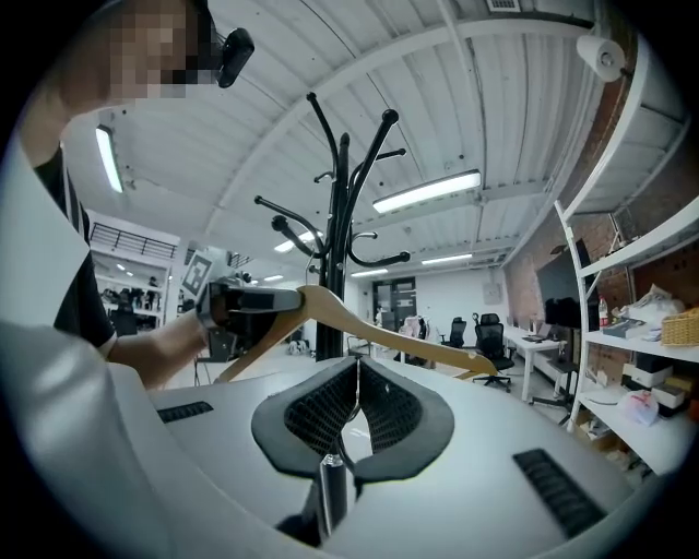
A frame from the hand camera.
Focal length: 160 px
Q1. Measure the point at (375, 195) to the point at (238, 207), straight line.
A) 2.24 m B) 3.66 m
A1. A) 2.24 m

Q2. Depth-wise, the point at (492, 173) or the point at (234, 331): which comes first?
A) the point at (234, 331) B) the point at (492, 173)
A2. A) the point at (234, 331)

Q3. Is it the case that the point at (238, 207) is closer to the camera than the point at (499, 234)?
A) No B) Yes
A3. B) Yes

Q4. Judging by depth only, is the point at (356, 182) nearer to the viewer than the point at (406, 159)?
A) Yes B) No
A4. A) Yes

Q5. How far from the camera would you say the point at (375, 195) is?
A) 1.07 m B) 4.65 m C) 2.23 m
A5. C) 2.23 m

